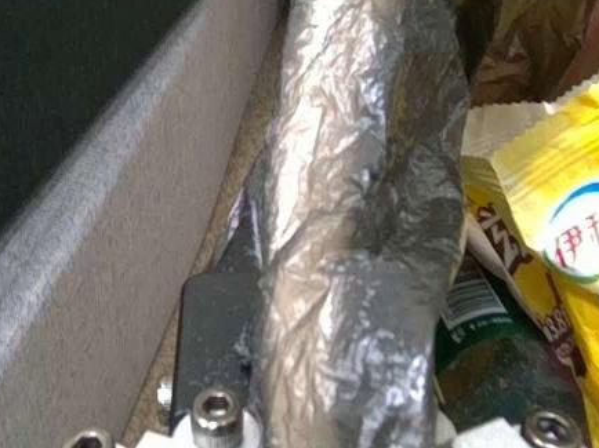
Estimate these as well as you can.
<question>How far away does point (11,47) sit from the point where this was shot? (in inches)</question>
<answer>15.8 inches</answer>
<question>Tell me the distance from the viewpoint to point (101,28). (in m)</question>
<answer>0.488 meters</answer>
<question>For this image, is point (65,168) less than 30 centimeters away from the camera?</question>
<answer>no</answer>
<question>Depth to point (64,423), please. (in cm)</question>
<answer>53.1 centimeters</answer>
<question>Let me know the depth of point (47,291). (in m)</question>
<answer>0.492 meters</answer>
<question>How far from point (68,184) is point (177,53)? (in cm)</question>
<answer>16.1 centimeters</answer>
